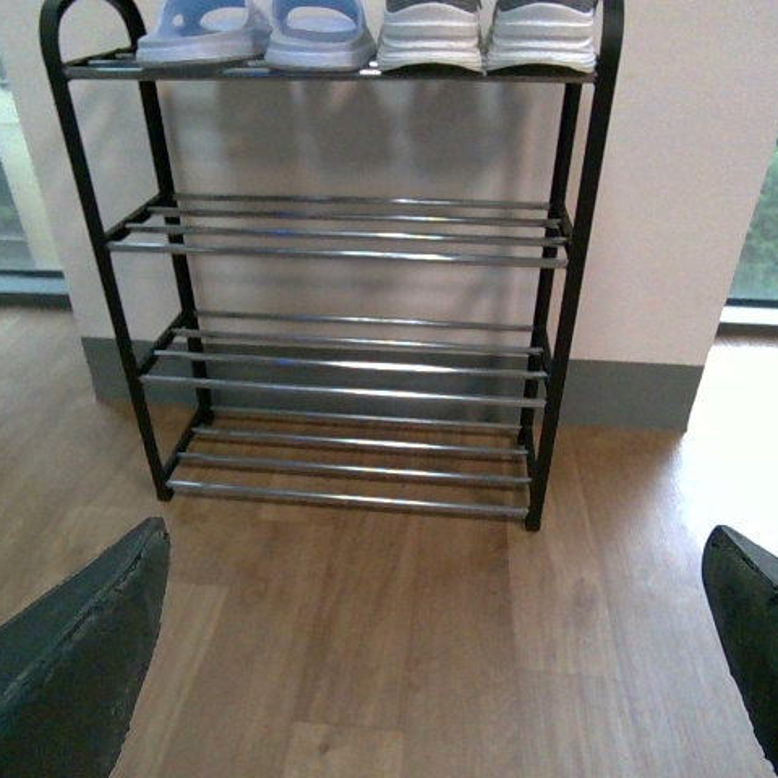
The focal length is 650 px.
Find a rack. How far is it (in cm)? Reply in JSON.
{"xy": [407, 414], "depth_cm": 99.3}
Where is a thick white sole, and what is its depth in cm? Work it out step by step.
Position in the image: (428, 33)
Opposite edges: (381, 37), (480, 37)
Apparent span = 480 - 381 = 99 px
Physical span: about 8.2 cm
Distance from the camera = focal length * physical span / apparent span = 650 * 8.2 / 99 = 53.8 cm
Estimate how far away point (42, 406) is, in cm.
103.5
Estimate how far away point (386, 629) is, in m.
0.685
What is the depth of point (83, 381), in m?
1.104
